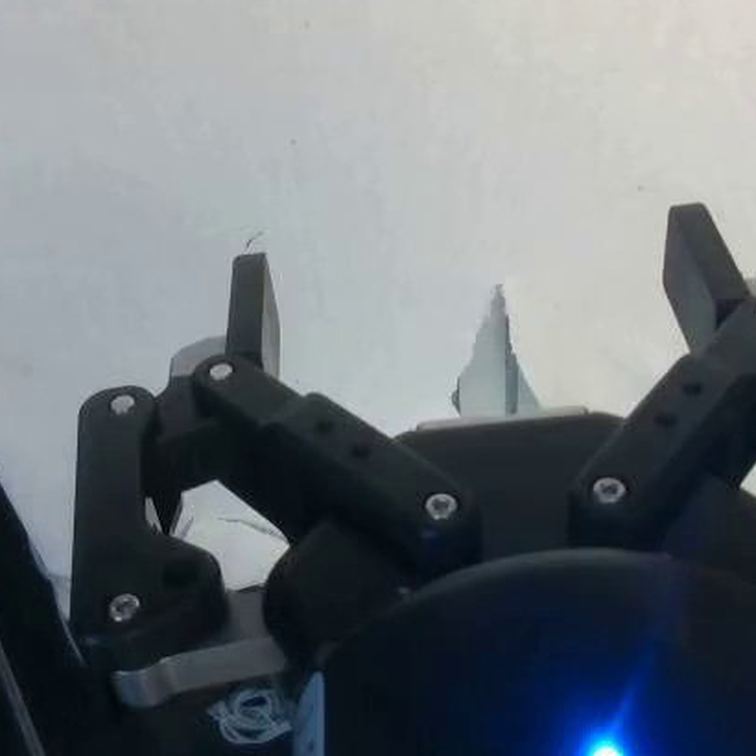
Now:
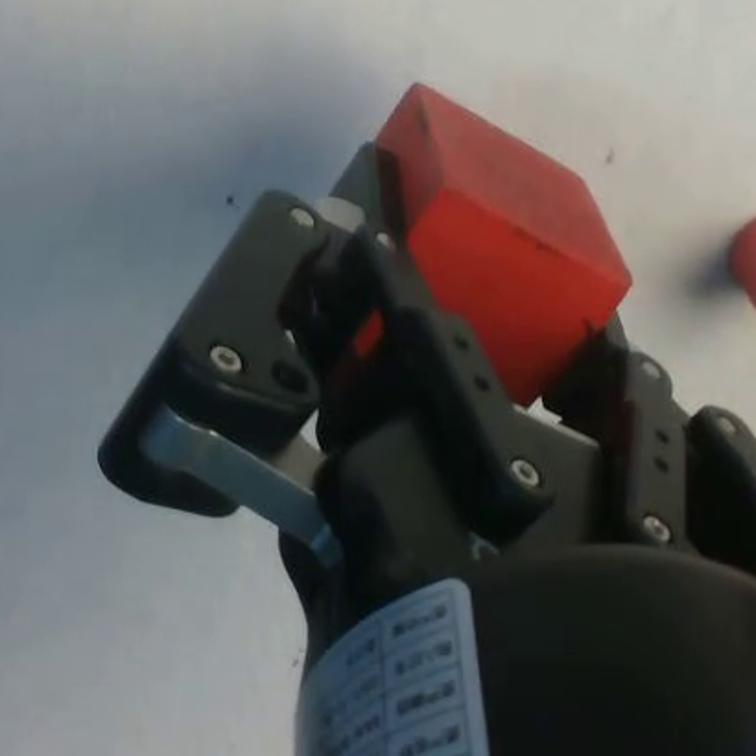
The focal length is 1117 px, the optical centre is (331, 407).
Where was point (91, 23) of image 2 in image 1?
out of view
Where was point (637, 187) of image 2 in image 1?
out of view
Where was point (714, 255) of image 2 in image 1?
out of view
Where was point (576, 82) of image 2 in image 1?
out of view
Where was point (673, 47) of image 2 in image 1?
out of view
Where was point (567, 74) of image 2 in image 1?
out of view
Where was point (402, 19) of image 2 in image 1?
out of view
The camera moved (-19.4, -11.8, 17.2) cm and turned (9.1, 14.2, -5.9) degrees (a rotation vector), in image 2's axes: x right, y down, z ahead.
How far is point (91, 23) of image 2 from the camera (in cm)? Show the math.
Match in image 1: out of view, so can't triangulate
Depth by eye ≈ 29.5 cm
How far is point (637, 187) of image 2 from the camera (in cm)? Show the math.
Match in image 1: out of view, so can't triangulate
Depth by eye ≈ 34.4 cm
